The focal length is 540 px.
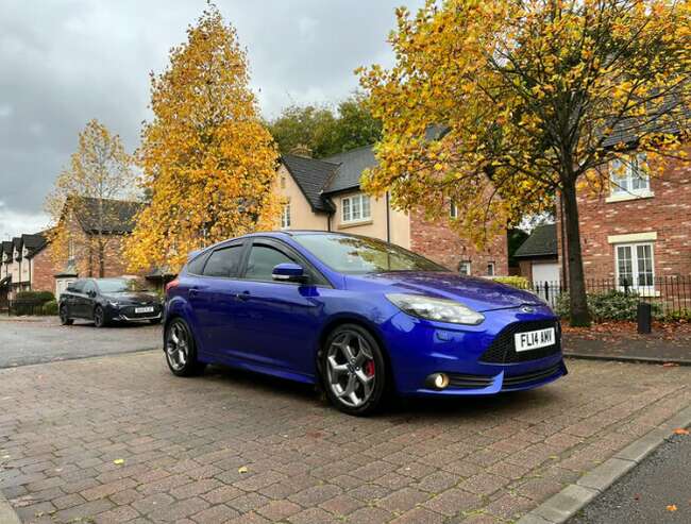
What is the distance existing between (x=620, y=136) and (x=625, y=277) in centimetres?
436

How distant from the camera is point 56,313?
2906cm

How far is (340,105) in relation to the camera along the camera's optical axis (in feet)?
142

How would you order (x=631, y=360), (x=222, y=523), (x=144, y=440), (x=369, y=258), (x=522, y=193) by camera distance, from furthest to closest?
(x=522, y=193) > (x=631, y=360) > (x=369, y=258) > (x=144, y=440) > (x=222, y=523)

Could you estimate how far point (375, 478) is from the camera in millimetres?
3189

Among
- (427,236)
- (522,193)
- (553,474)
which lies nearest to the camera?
(553,474)

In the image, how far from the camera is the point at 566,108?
10641 mm

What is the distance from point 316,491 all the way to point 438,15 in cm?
887

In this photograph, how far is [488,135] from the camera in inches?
438

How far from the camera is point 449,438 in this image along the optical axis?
389 centimetres

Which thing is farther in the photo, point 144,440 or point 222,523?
point 144,440

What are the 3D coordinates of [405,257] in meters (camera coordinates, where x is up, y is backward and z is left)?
(0.05, -5.83, -0.65)

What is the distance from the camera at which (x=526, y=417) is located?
14.3 ft

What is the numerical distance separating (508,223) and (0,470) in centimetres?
1199

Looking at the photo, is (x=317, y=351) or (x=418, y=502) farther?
(x=317, y=351)

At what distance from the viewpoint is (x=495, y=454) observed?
11.6 feet

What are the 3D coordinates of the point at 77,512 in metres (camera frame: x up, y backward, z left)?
(-1.33, -2.87, 1.42)

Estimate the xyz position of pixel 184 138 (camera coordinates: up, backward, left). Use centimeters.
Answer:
(376, -1653, 491)

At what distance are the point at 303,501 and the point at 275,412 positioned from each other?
75.6 inches

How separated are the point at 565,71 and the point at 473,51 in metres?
2.18

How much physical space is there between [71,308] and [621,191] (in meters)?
18.5

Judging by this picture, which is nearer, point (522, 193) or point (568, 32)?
point (568, 32)

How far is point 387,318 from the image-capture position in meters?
4.29
